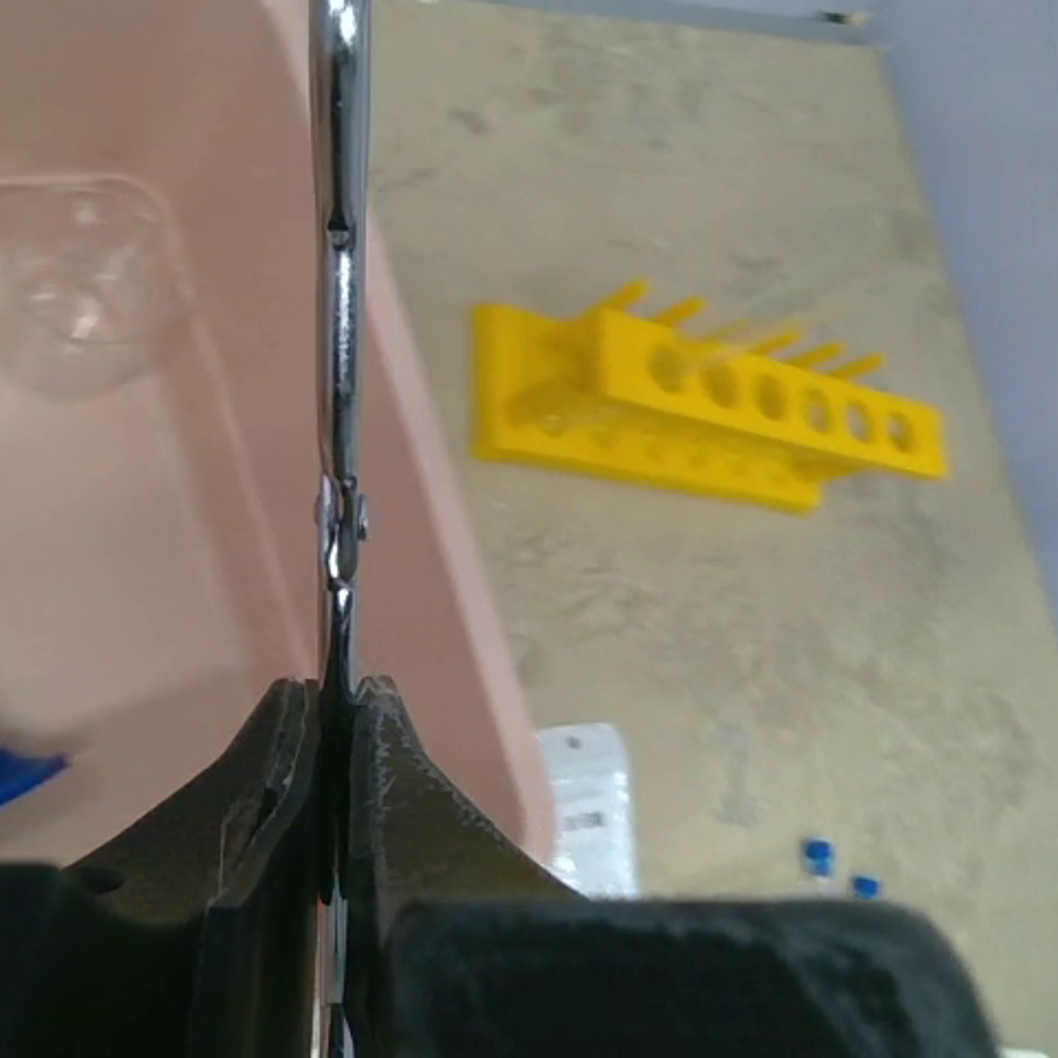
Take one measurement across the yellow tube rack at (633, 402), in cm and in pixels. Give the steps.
True size ≈ 24.6 cm
Edges: (475, 355), (942, 435)
Size in pixels = √((942 − 475)² + (435 − 355)²) = 474 px
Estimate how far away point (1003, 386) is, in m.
0.682
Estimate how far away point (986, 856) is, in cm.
58.9
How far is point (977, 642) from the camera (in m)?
0.624
